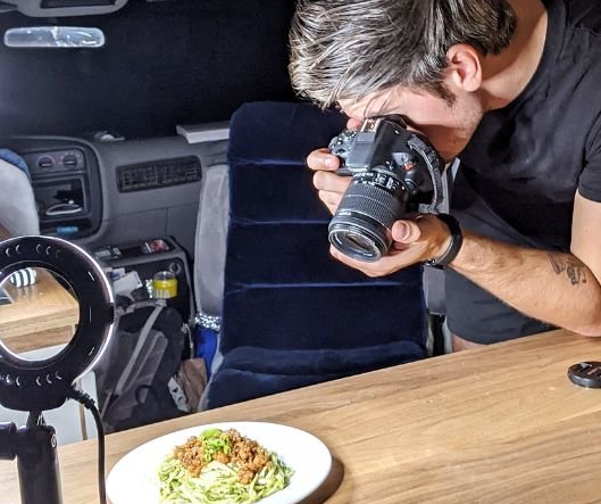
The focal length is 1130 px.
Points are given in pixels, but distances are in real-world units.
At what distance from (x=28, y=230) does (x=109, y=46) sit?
0.65 m

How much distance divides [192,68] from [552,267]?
198 centimetres

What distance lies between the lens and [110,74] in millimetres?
3290

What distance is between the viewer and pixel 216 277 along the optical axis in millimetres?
2991

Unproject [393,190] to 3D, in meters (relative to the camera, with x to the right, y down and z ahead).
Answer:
(0.12, -0.08, 1.39)

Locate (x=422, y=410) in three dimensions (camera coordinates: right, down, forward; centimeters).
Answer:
(17, 21, 153)

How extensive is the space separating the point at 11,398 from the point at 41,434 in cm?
4

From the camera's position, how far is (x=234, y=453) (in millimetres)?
1363

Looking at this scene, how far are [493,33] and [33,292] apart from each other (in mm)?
1060

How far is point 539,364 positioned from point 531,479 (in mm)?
336

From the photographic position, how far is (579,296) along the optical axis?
1643mm

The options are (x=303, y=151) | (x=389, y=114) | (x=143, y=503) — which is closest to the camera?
(x=143, y=503)

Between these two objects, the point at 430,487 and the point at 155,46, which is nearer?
the point at 430,487

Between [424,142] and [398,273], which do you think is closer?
[424,142]

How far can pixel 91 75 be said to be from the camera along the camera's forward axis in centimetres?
327

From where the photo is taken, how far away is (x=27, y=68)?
318cm

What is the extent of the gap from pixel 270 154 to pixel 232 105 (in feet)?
3.70

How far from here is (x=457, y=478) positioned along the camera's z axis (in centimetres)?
135

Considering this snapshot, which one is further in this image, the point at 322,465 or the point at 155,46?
the point at 155,46

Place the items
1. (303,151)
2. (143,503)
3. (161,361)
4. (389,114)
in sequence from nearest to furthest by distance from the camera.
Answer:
(143,503) < (389,114) < (303,151) < (161,361)

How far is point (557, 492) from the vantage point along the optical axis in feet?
4.28

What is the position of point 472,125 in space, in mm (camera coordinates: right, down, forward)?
(256, -188, 1666)

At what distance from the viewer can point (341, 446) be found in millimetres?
1448
